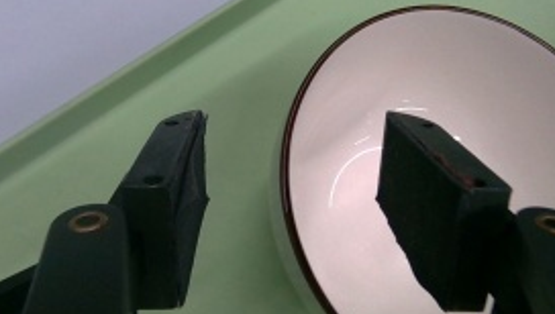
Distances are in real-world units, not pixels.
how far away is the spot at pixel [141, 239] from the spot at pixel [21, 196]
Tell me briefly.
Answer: Around 125 mm.
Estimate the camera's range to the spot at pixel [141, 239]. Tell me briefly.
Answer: About 76 mm from the camera.
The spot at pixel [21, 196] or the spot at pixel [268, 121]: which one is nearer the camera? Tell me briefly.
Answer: The spot at pixel [21, 196] is nearer the lens.
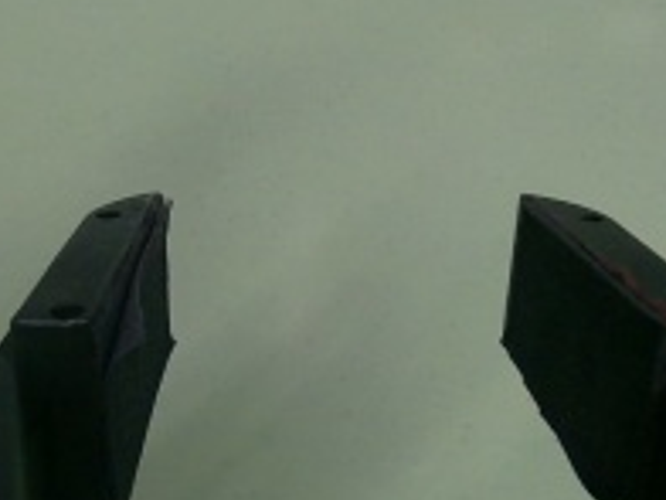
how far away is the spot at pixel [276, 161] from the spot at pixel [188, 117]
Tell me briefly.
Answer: Around 30 mm.
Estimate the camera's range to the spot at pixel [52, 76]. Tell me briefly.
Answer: About 212 mm from the camera.
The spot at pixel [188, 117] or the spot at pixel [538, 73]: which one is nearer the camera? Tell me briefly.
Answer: The spot at pixel [188, 117] is nearer the lens.
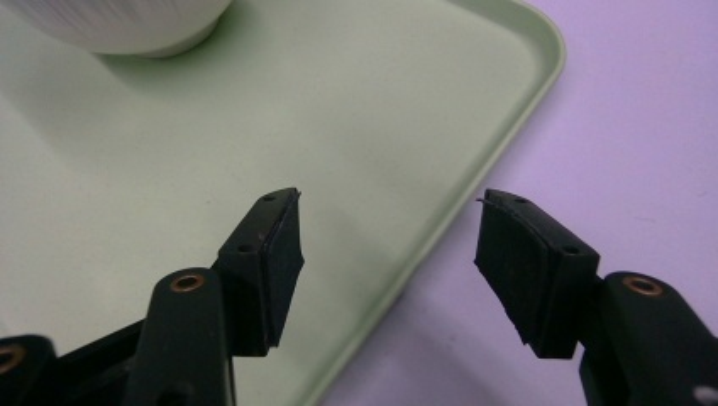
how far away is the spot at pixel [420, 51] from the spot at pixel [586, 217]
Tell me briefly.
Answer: Around 109 mm.
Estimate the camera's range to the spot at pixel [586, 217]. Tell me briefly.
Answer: About 149 mm from the camera.
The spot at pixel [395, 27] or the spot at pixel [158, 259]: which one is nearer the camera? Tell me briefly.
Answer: The spot at pixel [158, 259] is nearer the lens.
